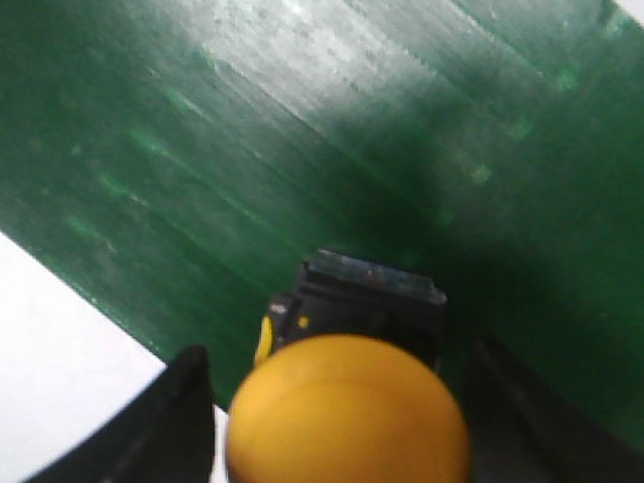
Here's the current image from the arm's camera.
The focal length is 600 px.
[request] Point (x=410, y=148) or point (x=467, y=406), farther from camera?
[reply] point (x=410, y=148)
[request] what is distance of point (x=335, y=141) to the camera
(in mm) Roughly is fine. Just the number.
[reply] 154
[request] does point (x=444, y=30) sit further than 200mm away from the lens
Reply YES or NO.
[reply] NO.
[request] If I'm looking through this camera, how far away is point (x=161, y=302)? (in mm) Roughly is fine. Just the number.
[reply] 167
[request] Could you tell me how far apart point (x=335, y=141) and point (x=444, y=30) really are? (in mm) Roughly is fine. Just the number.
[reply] 38
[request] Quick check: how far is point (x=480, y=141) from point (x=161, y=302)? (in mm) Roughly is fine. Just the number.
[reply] 95
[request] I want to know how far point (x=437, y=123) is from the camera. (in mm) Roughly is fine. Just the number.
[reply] 150
